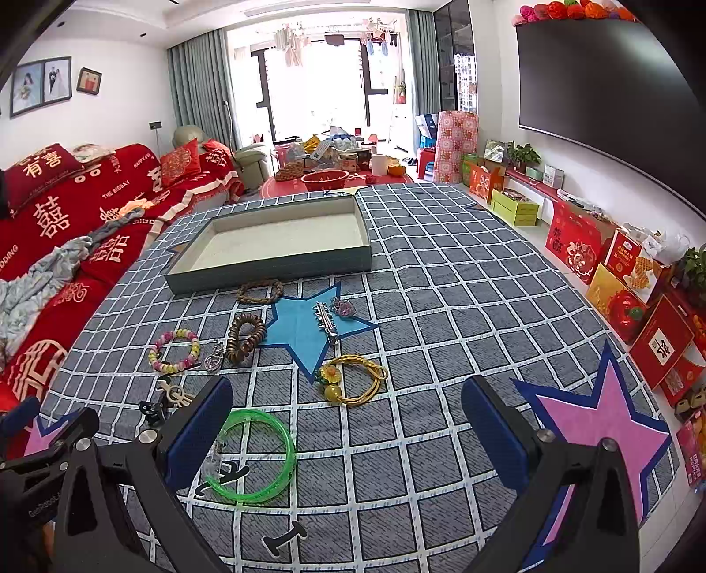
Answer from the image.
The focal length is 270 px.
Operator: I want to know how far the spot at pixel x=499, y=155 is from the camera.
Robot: 80.7 in.
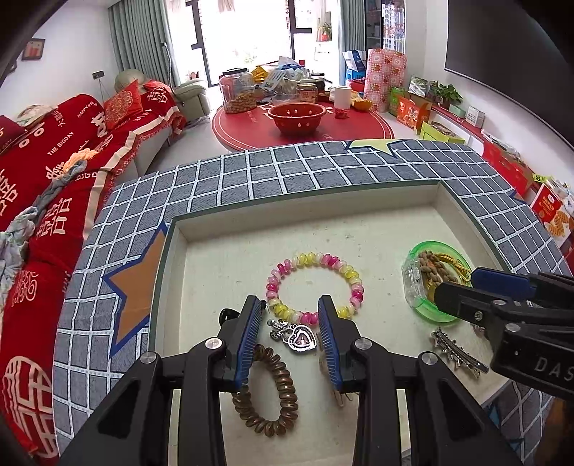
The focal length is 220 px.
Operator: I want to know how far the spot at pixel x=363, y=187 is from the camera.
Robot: 7.9 in.
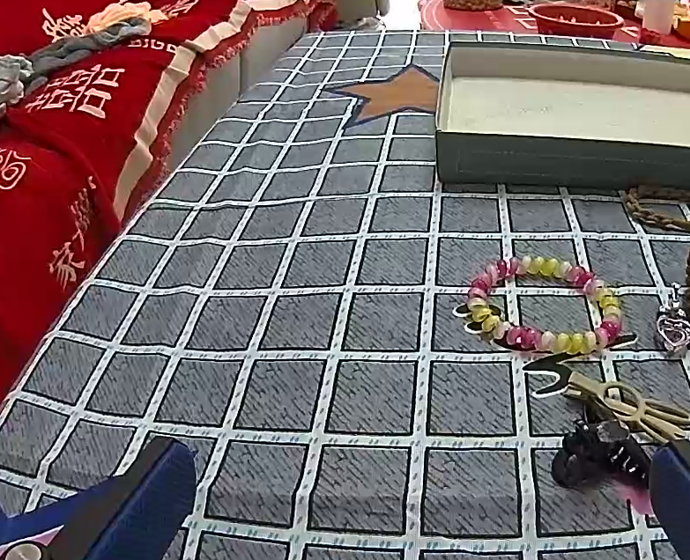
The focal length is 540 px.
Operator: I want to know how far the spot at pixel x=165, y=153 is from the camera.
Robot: 44.1 in.
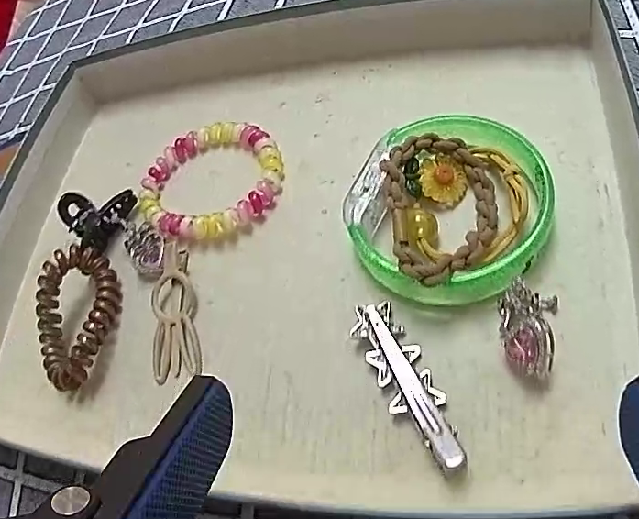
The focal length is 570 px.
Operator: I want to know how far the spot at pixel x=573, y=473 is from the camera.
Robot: 5.7 in.
